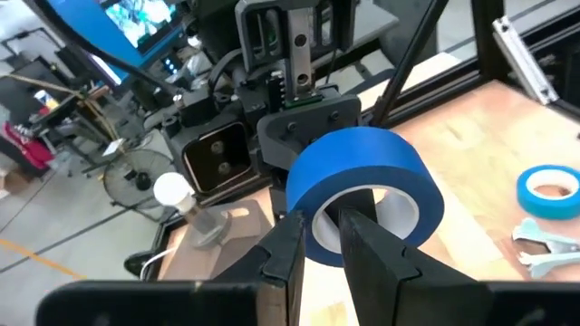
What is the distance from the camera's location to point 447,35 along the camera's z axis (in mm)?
2335

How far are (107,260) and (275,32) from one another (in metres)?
2.833

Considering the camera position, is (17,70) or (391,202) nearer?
(391,202)

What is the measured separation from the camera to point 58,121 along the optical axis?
11.886ft

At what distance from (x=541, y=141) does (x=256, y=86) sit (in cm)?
41.0

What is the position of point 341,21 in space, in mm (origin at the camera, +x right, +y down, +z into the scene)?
(25, -75, 151)

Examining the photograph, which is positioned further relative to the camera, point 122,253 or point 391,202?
point 122,253

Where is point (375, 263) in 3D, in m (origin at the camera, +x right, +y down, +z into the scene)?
(0.020, 0.024, 0.070)

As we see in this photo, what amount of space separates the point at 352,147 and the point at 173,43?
1017 millimetres

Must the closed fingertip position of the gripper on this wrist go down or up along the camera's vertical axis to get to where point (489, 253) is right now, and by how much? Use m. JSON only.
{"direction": "down", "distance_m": 0.078}

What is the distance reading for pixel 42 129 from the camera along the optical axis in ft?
11.578

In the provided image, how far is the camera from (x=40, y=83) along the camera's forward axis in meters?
3.409

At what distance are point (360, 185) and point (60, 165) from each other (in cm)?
597.8

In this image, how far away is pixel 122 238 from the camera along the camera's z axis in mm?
2530

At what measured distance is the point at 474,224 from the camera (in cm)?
35.5

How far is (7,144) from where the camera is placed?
412.7cm

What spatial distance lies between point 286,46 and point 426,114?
468mm

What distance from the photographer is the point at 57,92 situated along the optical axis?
140.81 inches

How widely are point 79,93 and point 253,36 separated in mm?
4547

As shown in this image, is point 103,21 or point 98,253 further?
point 98,253

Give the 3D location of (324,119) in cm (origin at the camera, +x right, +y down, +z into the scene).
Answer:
(1.8, -2.5, 16.1)

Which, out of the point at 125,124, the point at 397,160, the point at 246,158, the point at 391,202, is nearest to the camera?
the point at 397,160

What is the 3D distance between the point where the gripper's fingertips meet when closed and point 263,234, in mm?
349

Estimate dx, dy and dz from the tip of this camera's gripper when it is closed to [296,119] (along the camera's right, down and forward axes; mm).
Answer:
(-8, -43, 46)

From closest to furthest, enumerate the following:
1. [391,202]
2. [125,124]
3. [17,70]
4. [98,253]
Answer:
[391,202] → [98,253] → [17,70] → [125,124]

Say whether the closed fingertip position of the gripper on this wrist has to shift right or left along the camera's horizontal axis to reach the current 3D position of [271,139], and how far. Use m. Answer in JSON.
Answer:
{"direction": "left", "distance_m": 0.021}

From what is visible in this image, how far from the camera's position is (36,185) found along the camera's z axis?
474.4 centimetres
